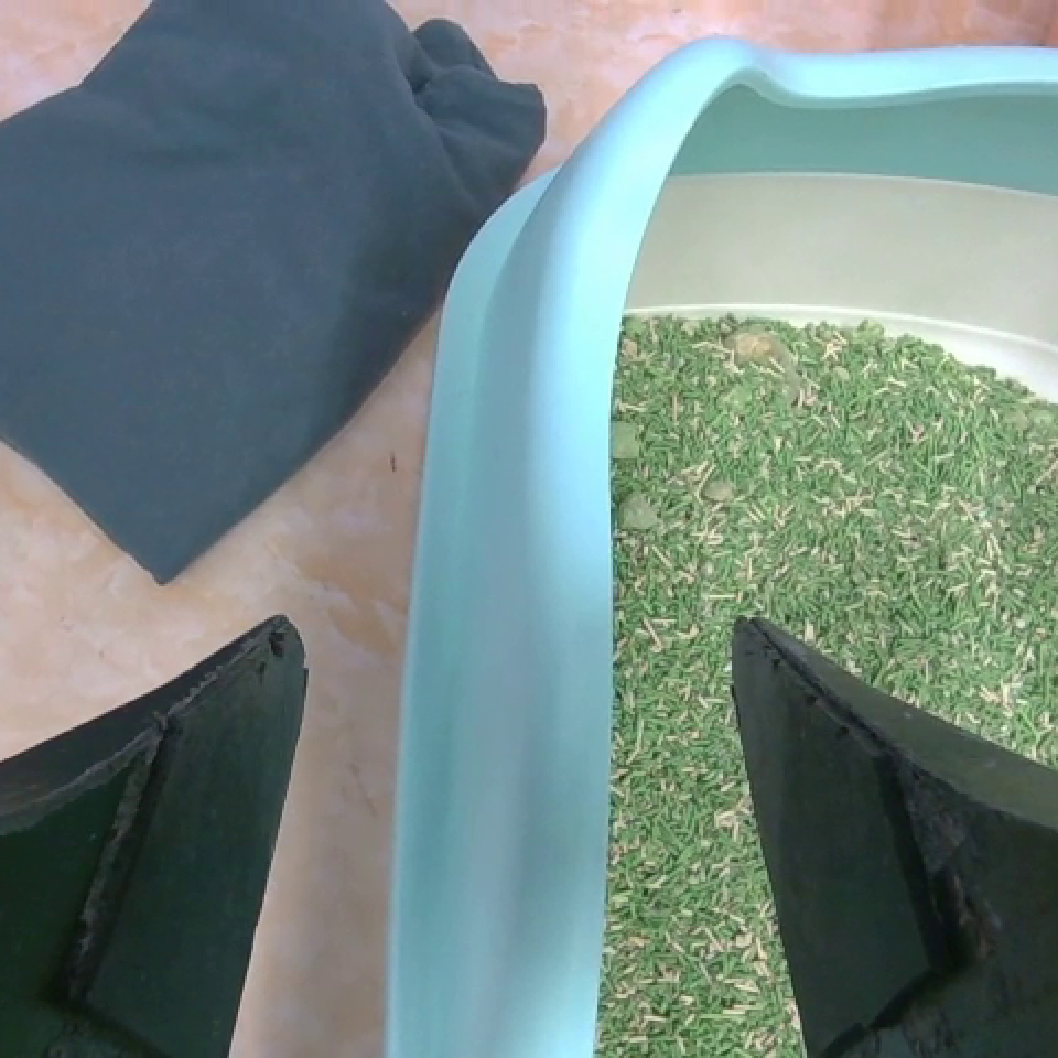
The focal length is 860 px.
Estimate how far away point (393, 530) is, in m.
0.33
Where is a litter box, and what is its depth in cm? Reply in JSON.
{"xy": [999, 203], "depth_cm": 29.6}
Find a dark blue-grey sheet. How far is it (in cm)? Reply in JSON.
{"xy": [173, 270], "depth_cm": 32.1}
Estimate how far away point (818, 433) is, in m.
0.34
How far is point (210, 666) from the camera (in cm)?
12.0
